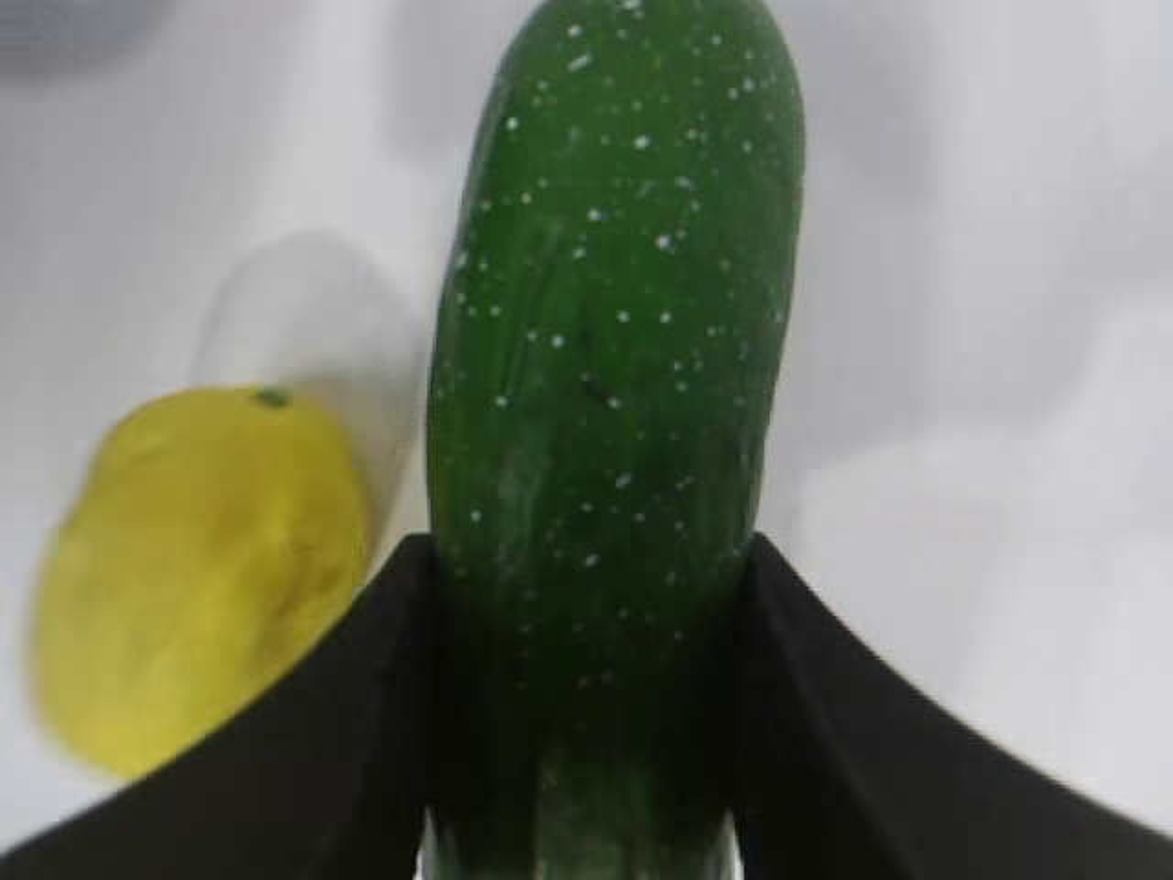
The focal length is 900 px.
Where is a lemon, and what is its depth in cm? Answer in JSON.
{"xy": [209, 550], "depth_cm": 13.6}
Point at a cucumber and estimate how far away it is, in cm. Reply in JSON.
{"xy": [616, 294], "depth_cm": 8.8}
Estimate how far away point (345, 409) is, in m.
0.173
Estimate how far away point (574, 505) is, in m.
0.090
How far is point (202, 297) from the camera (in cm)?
17.6
